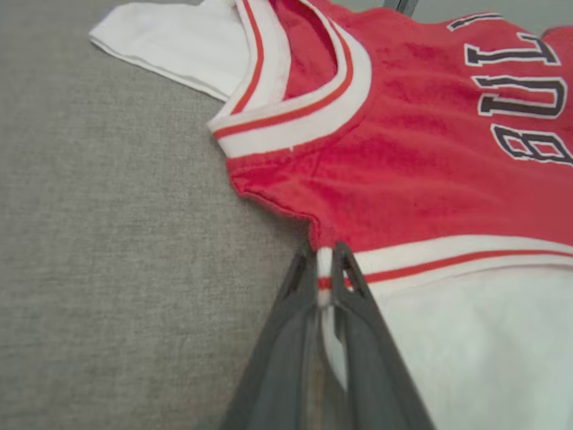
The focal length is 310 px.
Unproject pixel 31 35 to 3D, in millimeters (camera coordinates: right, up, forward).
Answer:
(-128, 91, 173)

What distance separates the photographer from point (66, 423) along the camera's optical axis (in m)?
0.083

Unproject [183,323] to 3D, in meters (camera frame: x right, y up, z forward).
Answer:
(-0.031, -0.033, 0.098)

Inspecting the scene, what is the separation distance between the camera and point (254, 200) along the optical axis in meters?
0.125

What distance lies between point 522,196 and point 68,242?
18.9 centimetres

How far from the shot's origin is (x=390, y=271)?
111mm

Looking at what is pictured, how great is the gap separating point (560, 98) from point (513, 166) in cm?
6.7

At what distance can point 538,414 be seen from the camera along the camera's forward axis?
86mm

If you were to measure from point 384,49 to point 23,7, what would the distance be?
0.203m

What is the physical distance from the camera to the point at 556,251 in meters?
0.118

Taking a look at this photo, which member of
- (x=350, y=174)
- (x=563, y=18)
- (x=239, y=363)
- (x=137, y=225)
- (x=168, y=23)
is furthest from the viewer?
(x=563, y=18)

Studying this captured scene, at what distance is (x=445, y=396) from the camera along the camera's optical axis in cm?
8.9

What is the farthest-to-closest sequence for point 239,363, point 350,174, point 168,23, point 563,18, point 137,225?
point 563,18
point 168,23
point 350,174
point 137,225
point 239,363

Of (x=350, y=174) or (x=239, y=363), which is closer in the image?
(x=239, y=363)

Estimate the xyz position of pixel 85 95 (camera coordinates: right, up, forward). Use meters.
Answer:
(-0.087, 0.052, 0.149)

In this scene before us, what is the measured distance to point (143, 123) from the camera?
142mm

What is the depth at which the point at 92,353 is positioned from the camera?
92mm

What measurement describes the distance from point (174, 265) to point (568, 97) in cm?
23.5

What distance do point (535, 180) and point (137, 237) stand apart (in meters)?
0.185

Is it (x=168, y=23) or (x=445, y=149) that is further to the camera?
(x=168, y=23)

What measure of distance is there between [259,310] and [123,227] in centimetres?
5.5

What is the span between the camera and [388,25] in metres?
0.192

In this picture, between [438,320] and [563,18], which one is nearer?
[438,320]
